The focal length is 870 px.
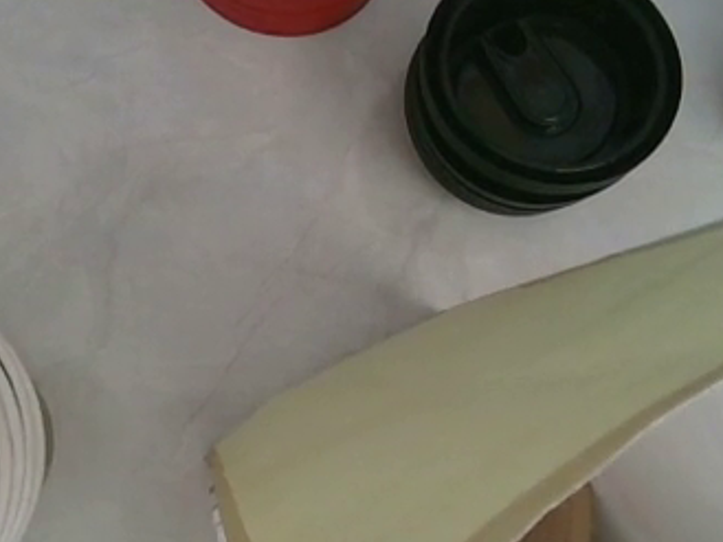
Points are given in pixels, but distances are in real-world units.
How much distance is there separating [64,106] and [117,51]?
0.03 meters

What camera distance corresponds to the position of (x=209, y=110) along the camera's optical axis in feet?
1.13

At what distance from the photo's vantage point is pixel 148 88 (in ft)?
1.12

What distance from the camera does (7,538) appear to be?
0.19 m

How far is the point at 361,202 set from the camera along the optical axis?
0.35 meters

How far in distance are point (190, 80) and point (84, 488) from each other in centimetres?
16.5

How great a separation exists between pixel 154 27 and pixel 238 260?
0.10 metres

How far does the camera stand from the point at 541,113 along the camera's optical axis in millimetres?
323

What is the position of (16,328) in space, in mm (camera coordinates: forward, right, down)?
(317, -131, 21)

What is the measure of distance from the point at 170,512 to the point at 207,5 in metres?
0.20

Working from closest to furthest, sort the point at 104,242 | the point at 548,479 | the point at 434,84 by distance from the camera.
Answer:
the point at 548,479, the point at 434,84, the point at 104,242

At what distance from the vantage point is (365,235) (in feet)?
1.15

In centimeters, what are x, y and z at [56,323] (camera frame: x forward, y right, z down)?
(32.0, -11.7, 2.0)

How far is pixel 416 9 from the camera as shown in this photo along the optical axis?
371 mm

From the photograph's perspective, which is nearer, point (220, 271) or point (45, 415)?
point (45, 415)

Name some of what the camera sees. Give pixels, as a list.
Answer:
- bag (559,389)

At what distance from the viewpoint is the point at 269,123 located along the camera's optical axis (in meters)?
0.35

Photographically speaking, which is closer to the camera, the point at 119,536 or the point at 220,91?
the point at 119,536
